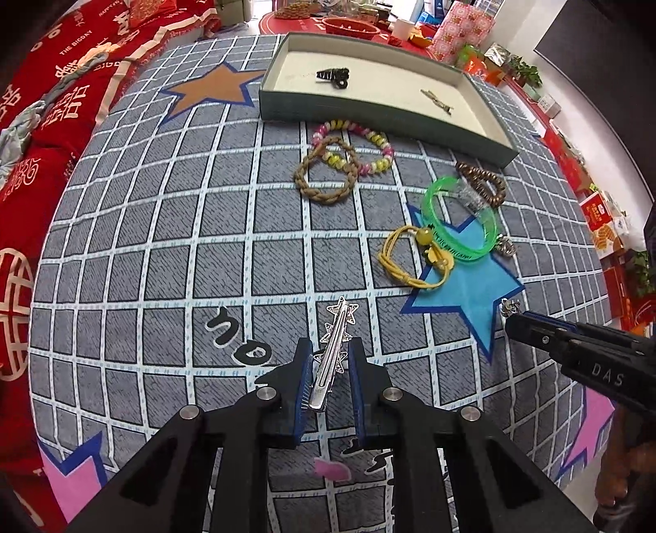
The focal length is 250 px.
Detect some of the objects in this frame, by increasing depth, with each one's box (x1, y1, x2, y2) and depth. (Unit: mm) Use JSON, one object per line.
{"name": "yellow bracelet", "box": [378, 225, 454, 289], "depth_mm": 178}
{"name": "colorful beaded bracelet", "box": [311, 120, 394, 175], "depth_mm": 192}
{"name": "brown braided bracelet", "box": [293, 137, 361, 205], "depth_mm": 193}
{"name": "green plastic bracelet", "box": [421, 177, 497, 262], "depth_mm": 203}
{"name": "brown braided bracelet", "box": [456, 162, 506, 209], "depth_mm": 217}
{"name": "black hair claw clip", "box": [317, 68, 349, 89], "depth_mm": 227}
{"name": "shallow rectangular box", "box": [260, 33, 518, 168], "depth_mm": 249}

